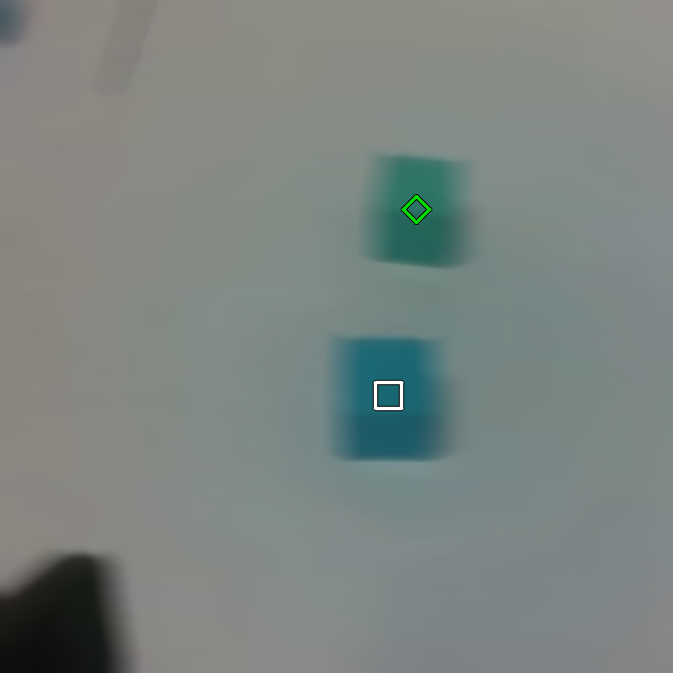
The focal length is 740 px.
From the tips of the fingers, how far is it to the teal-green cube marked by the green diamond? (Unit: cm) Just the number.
36.1
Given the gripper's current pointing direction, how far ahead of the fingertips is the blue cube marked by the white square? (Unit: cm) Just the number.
24.6
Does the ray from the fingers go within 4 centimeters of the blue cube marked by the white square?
no
